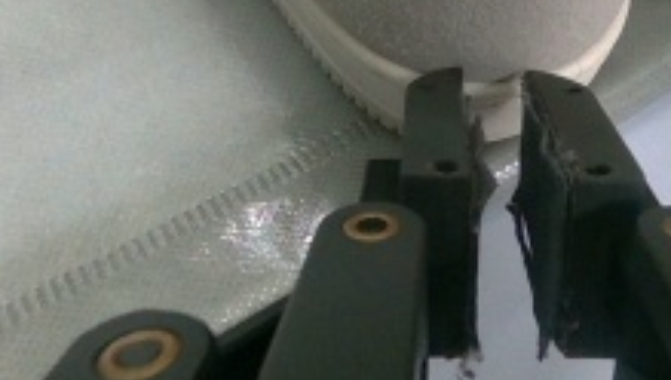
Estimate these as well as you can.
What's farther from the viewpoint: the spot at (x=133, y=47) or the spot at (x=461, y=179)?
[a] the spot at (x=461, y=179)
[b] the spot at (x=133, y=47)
[b]
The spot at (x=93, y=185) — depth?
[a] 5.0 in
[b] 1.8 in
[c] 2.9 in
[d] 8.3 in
[a]
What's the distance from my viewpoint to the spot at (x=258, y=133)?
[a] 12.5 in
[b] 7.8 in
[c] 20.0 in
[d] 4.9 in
[d]
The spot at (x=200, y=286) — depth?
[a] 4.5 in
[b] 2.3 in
[a]
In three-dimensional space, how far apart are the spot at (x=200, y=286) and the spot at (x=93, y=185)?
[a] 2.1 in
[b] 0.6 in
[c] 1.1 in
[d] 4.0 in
[c]
